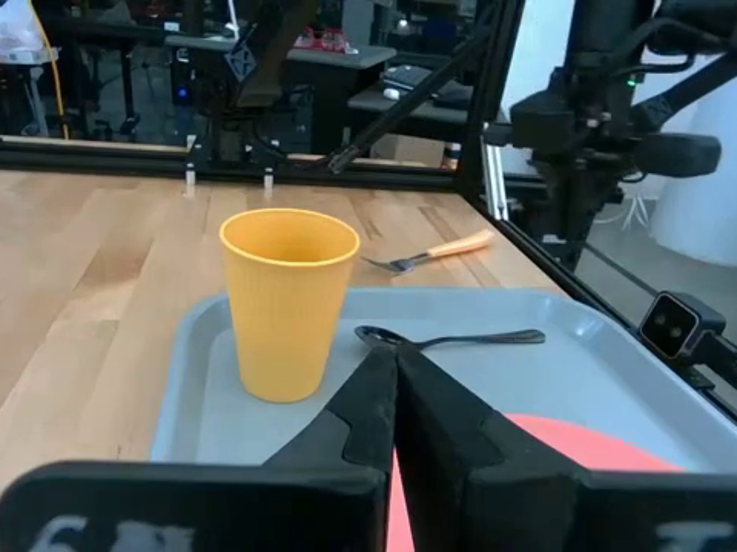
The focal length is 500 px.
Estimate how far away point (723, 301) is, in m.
2.527
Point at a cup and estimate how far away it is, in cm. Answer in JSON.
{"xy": [290, 304], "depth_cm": 27.6}
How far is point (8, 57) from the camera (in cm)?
189.1
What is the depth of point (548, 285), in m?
0.533
